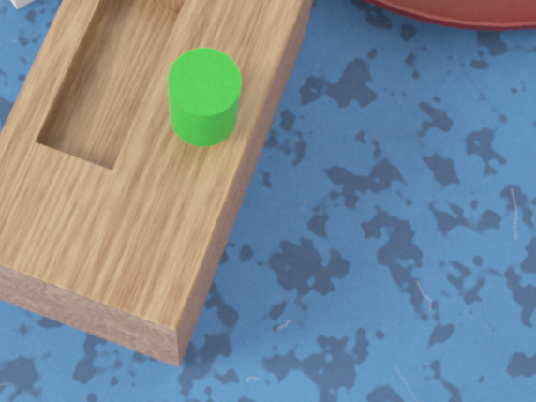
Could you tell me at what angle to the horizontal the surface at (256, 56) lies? approx. 0 deg
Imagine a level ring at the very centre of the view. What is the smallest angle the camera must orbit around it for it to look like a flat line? approx. 73 deg
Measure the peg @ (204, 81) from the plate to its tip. approx. 1 in
